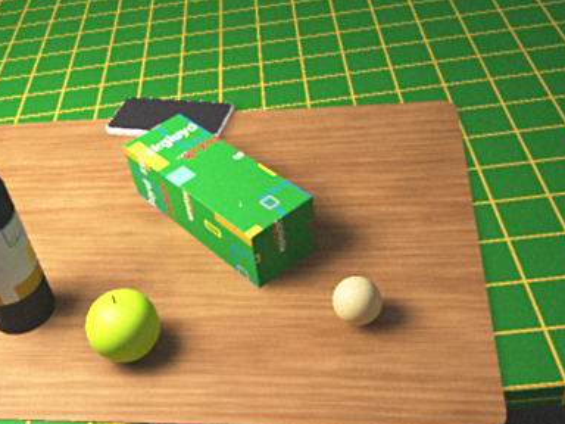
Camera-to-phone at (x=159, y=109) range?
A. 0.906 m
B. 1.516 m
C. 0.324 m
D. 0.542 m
A
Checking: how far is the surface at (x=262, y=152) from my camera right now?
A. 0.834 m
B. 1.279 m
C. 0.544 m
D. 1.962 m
A
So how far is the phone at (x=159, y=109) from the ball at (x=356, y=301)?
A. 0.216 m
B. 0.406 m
B
